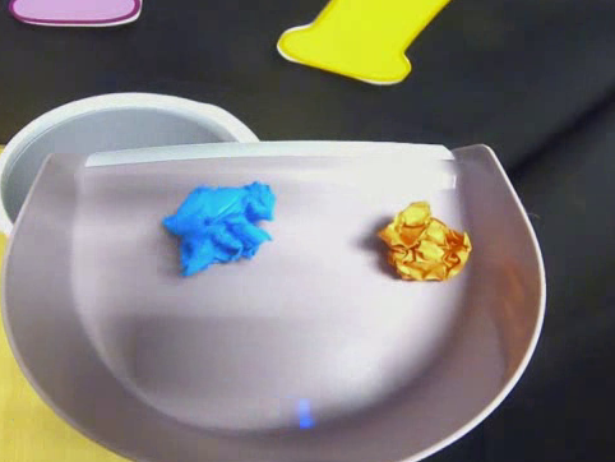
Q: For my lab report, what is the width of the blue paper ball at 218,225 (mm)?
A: 48mm
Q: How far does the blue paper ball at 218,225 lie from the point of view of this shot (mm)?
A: 176mm
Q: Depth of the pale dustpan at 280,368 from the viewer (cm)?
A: 16.7cm
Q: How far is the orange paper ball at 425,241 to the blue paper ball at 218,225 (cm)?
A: 9.1cm
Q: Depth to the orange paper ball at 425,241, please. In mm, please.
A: 172mm
